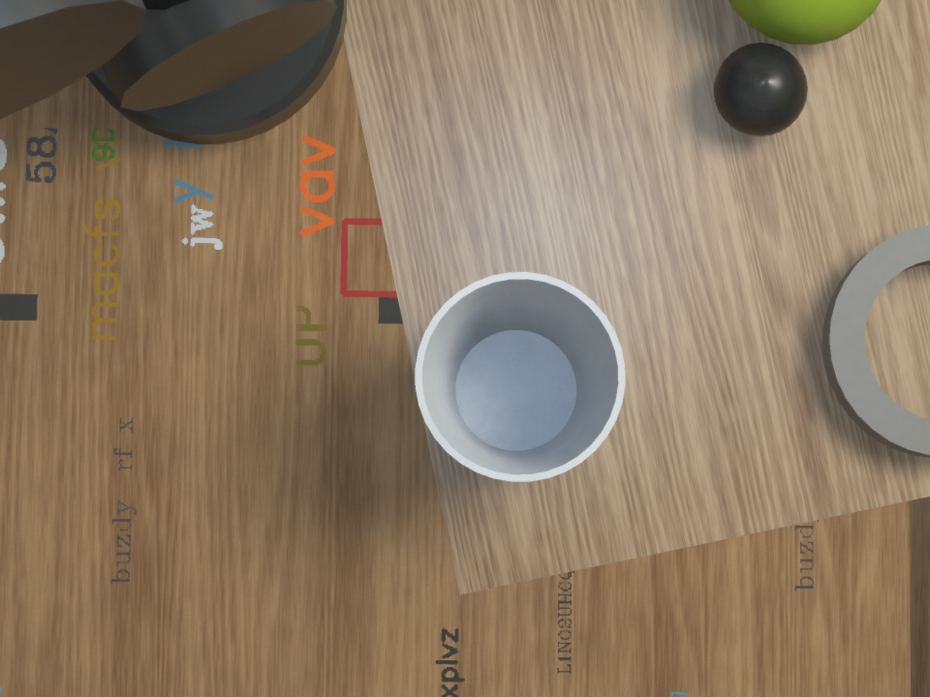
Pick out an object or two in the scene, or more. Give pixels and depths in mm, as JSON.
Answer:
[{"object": "ball", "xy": [760, 89], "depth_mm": 1102}]

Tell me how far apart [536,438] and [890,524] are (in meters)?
0.172

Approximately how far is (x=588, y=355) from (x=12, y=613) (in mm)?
299

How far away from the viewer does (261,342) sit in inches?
44.80

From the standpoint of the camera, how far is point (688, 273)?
3.737ft

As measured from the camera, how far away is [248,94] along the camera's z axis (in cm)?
111.1

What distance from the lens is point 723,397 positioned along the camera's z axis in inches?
44.68

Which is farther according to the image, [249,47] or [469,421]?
[469,421]

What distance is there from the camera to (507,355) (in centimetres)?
113.3

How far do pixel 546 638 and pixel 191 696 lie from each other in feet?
0.556

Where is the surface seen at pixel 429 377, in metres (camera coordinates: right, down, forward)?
(-0.016, 0.013, 1.049)

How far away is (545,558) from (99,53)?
17.82 inches

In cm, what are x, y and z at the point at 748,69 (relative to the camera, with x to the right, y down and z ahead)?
(13.1, -12.9, 110.4)

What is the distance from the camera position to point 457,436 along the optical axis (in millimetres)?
1072

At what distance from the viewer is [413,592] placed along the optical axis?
3.704 feet

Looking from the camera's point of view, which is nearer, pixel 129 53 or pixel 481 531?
pixel 129 53

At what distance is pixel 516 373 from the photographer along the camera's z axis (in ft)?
3.714
